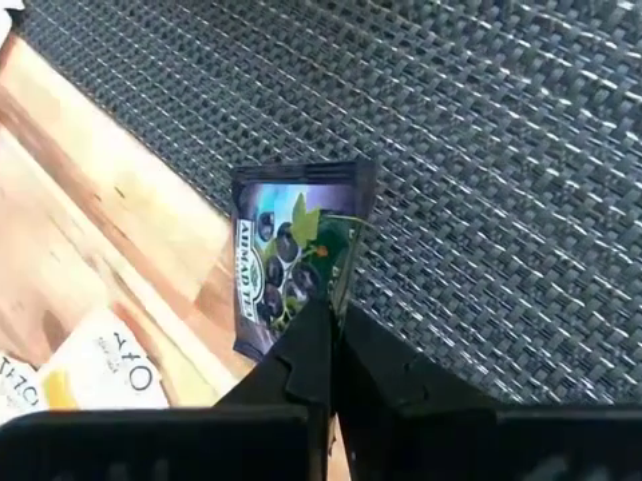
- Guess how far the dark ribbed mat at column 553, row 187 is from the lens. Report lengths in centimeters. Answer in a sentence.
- The distance from the camera to the dark ribbed mat at column 553, row 187 is 10.8 cm.
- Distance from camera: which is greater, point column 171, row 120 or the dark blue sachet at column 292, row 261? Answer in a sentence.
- Comparing how far point column 171, row 120 and the dark blue sachet at column 292, row 261 are from the camera, the farther is point column 171, row 120.
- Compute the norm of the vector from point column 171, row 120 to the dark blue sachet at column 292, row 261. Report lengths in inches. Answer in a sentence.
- The dark blue sachet at column 292, row 261 lies at a distance from point column 171, row 120 of about 3.0 in.
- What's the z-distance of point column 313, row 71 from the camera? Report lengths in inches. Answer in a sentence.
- The depth of point column 313, row 71 is 5.3 in.
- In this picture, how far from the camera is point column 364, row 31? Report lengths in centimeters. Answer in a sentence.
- From the lens, point column 364, row 31 is about 12.6 cm away.
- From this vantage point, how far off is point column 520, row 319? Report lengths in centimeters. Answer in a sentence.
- Point column 520, row 319 lies at roughly 11.3 cm from the camera.
